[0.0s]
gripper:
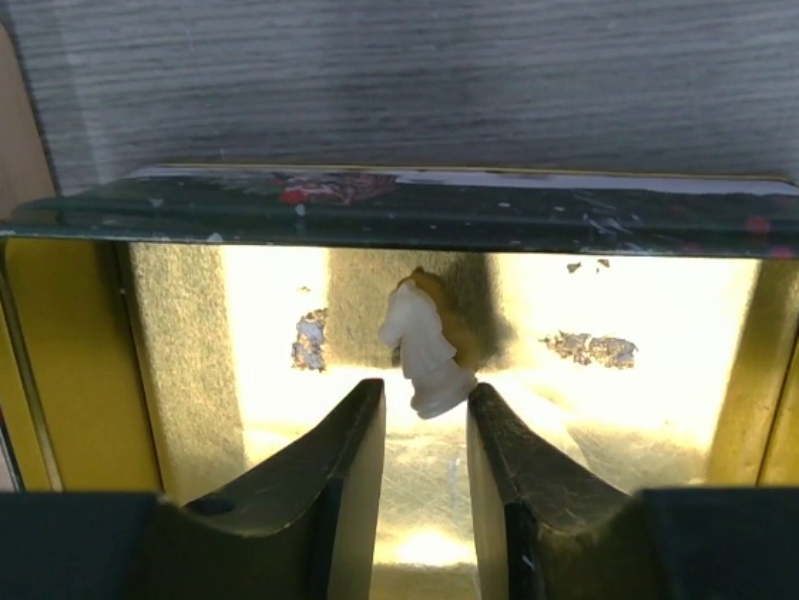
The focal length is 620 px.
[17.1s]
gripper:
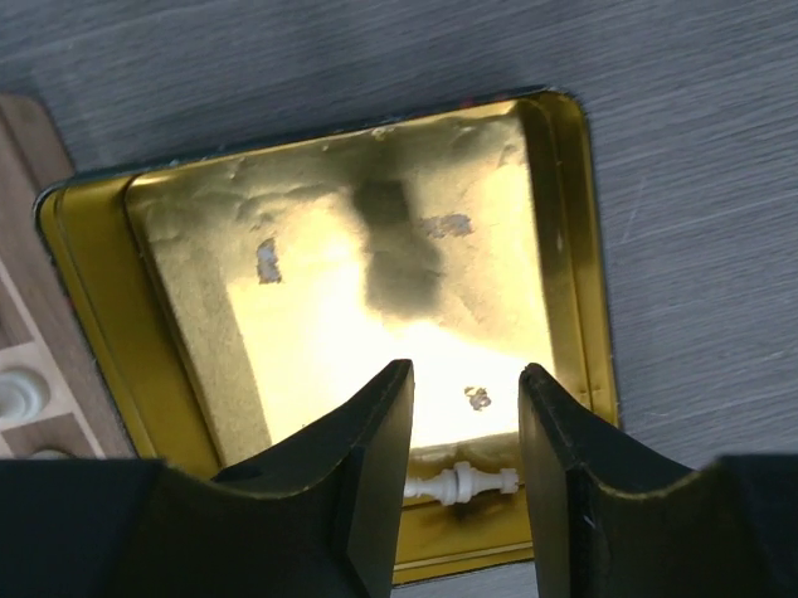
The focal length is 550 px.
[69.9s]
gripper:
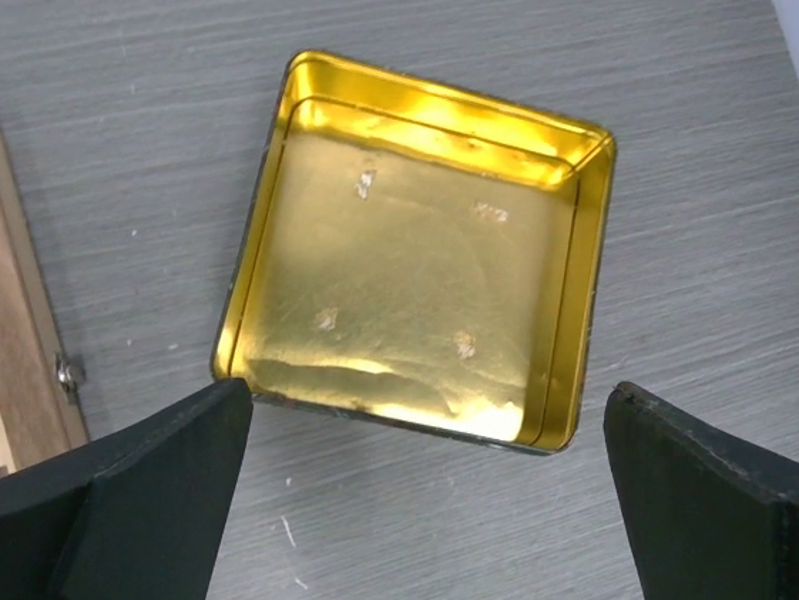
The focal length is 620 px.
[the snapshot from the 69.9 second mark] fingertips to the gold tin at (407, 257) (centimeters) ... 19.8
